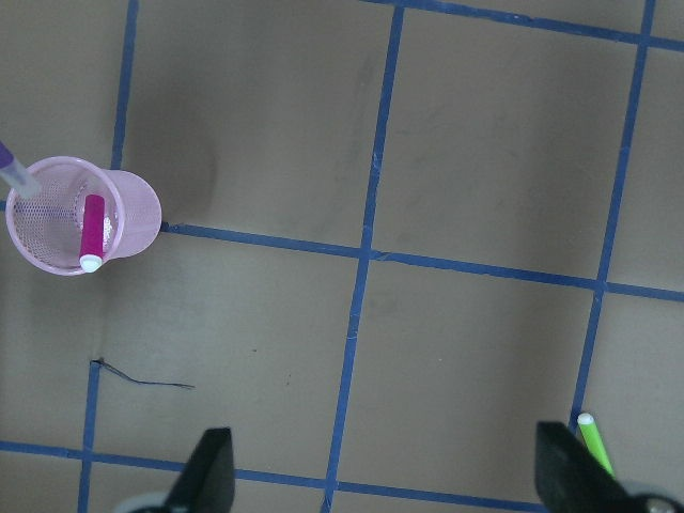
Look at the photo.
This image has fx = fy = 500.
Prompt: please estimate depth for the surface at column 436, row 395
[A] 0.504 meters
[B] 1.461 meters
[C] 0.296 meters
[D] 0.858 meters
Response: A

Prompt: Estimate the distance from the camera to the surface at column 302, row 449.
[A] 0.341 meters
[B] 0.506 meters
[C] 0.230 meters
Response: B

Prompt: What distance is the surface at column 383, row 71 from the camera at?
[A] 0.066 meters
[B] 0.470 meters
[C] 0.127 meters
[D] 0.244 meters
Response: B

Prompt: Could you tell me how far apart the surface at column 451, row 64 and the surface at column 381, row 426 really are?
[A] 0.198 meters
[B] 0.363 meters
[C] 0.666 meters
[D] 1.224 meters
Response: B

